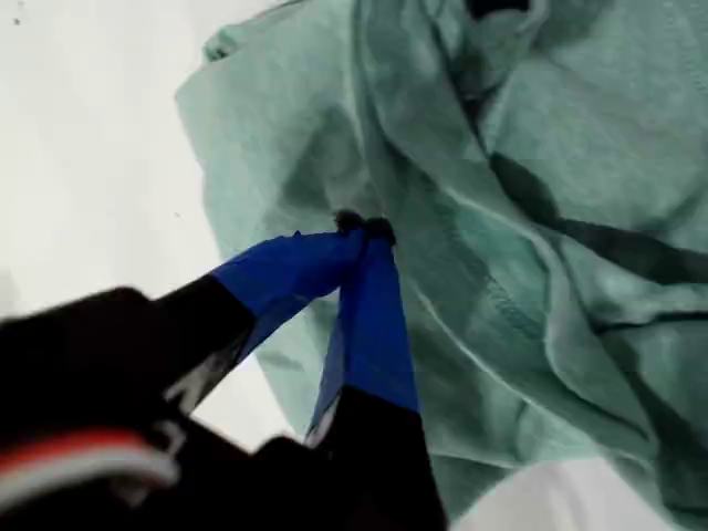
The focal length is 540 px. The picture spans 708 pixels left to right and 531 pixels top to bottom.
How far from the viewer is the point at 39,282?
0.322m

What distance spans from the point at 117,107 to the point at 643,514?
0.267 m

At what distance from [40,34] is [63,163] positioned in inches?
2.35

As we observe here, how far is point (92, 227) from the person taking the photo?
284 millimetres

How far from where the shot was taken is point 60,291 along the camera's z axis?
31.6 cm

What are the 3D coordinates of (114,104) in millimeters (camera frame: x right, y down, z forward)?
(-107, -73, 248)

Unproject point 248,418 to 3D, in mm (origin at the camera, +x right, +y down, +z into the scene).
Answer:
(-54, 82, 288)

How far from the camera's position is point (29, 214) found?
0.303m

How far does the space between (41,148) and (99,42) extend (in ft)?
0.240

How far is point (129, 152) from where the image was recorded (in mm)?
254

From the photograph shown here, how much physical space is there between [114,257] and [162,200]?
0.052m

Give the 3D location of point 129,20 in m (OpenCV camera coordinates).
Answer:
(-0.092, -0.102, 0.228)

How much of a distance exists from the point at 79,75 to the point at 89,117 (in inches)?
0.74

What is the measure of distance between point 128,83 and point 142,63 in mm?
13

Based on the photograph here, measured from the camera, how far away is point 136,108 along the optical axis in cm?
24.4

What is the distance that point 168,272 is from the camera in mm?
272

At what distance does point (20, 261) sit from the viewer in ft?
1.059

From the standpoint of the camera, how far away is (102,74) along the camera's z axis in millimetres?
245
